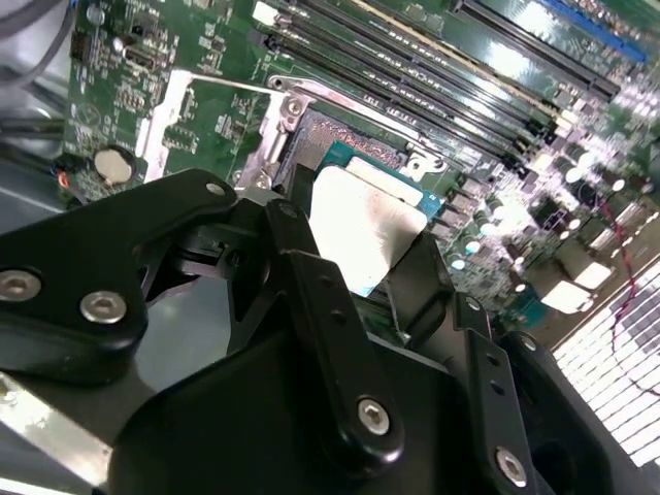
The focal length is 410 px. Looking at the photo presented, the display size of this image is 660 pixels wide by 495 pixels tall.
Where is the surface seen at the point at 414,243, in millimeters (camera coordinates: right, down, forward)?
(32, 0, 156)

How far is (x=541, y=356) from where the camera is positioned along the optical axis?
0.363 ft

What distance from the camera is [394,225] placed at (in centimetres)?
15.1

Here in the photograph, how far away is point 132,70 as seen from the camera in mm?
202

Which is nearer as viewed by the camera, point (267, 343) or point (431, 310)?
point (267, 343)

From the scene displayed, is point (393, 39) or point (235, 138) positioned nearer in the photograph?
point (393, 39)

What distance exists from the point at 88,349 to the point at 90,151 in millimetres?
205

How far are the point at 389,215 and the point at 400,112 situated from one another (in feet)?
0.272

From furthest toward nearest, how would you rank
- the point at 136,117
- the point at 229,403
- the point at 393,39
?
the point at 136,117, the point at 393,39, the point at 229,403

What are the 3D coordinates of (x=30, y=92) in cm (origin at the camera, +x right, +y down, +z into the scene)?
(-16.5, -8.4, 22.3)

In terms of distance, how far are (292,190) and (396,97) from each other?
97mm

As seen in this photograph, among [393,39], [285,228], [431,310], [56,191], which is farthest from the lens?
[56,191]

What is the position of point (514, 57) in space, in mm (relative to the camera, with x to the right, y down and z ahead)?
(87, -88, 191)

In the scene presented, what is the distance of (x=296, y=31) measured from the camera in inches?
7.29

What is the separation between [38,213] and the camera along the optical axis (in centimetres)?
23.2

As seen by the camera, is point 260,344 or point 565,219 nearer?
point 260,344

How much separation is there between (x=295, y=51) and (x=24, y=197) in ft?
0.589

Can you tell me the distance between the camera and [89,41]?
19.2 centimetres

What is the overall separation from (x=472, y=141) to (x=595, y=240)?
0.093 metres

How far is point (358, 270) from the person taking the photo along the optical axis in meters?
0.162

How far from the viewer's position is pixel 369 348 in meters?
0.077

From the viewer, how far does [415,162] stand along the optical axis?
0.217m

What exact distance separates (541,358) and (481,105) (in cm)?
13.8
